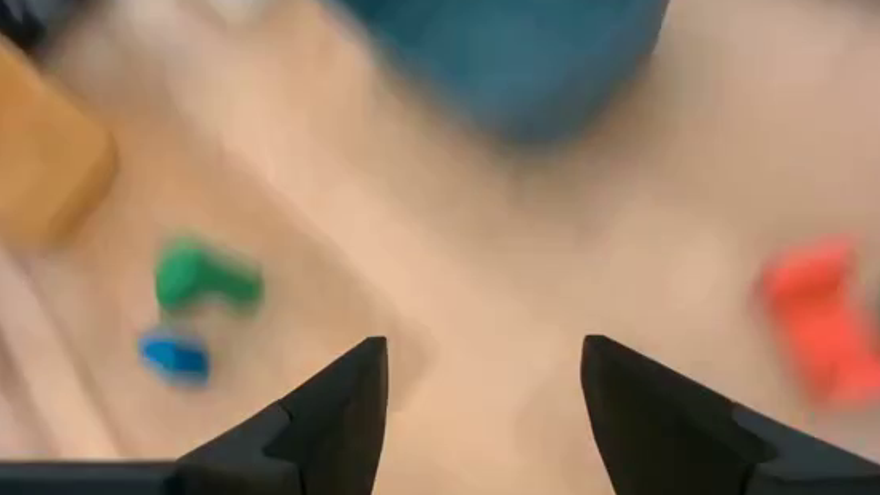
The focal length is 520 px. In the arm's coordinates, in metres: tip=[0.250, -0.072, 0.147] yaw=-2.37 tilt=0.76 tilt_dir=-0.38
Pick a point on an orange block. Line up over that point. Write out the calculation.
Orange block: at (855, 374)
Going straight down, the gripper lands at: (571, 404)
Error right in the picture ≈ 0.110 m
Error up in the picture ≈ 0.006 m
Picture right, in the arm's axes = (cos(yaw), sin(yaw)) = (cos(-2.37), sin(-2.37)) = (-0.717, -0.697)
Picture up, in the arm's axes = (-sin(yaw), cos(yaw)) = (0.697, -0.717)
Move = error right · picture right + error up · picture up = 0.110 · (-0.717, -0.697) + 0.006 · (0.697, -0.717) = (-0.075, -0.081) m
New position = tip + move = (0.250, -0.072) + (-0.075, -0.081) = (0.175, -0.153) m
Distance to move = √((-0.075)² + (-0.081)²) = 0.110 m
Lined up before moving (within 0.02 m)? 0.110 ≥ 0.02, so no
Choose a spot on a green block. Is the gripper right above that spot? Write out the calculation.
Green block: at (198, 273)
Going straight down, the gripper lands at: (571, 404)
Error right in the picture ≈ -0.199 m
Error up in the picture ≈ 0.075 m
Picture right, in the arm's axes = (cos(yaw), sin(yaw)) = (cos(-2.37), sin(-2.37)) = (-0.717, -0.697)
Picture up, in the arm's axes = (-sin(yaw), cos(yaw)) = (0.697, -0.717)
Move = error right · picture right + error up · picture up = -0.199 · (-0.717, -0.697) + 0.075 · (0.697, -0.717) = (0.195, 0.085) m
New position = tip + move = (0.250, -0.072) + (0.195, 0.085) = (0.445, 0.013) m
Distance to move = √(0.195² + 0.085²) = 0.213 m
Lined up (within 0.02 m)? 0.213 ≥ 0.02, so no
